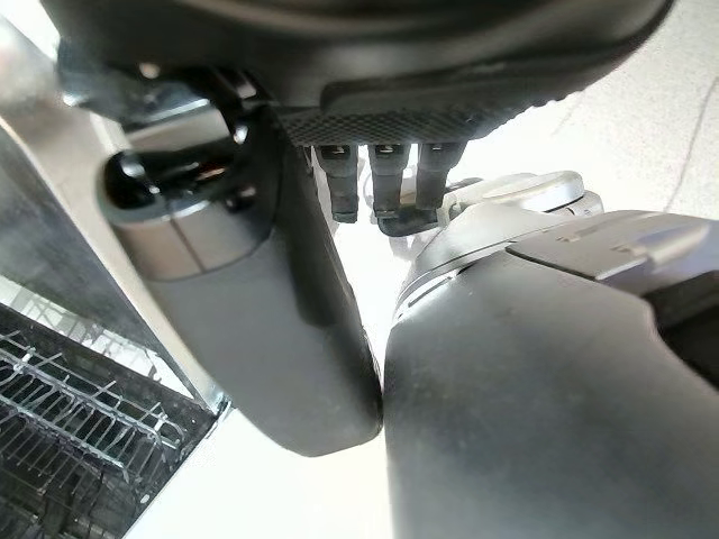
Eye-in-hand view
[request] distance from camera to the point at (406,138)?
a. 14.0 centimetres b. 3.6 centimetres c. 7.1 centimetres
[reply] c. 7.1 centimetres
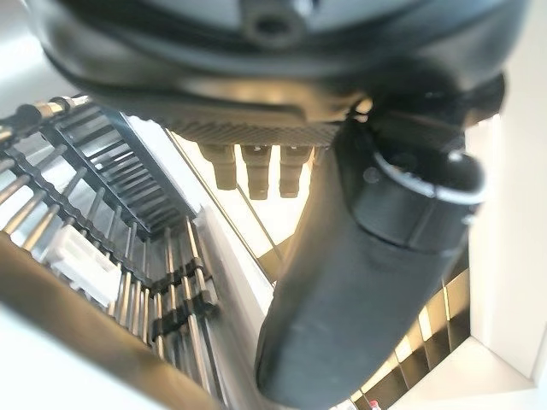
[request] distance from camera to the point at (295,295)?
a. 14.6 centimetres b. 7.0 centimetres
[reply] b. 7.0 centimetres
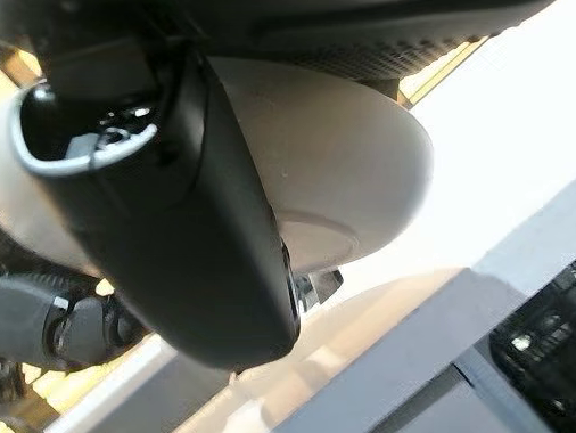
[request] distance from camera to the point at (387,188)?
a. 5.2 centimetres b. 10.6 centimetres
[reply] b. 10.6 centimetres
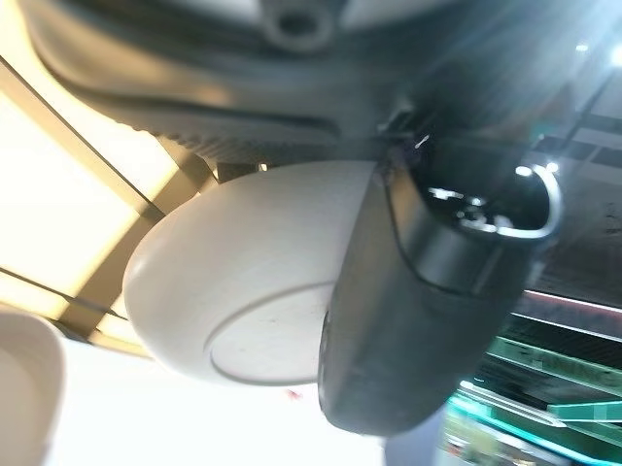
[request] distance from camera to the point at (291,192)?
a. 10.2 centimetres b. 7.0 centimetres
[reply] b. 7.0 centimetres
